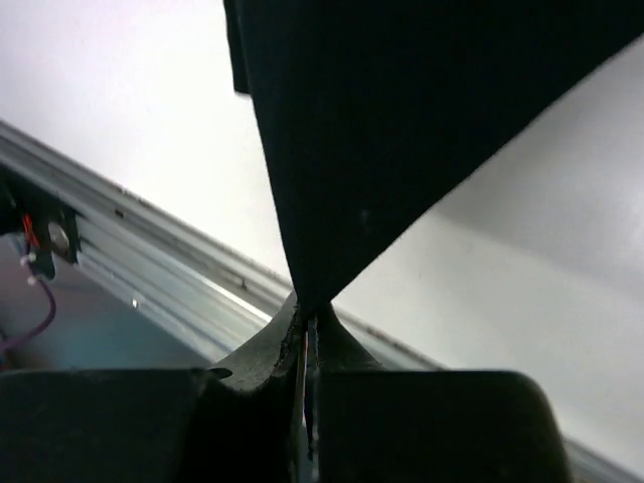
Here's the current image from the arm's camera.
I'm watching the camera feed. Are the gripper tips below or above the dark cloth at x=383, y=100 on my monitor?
below
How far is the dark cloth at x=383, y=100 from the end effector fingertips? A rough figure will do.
approx 3 in
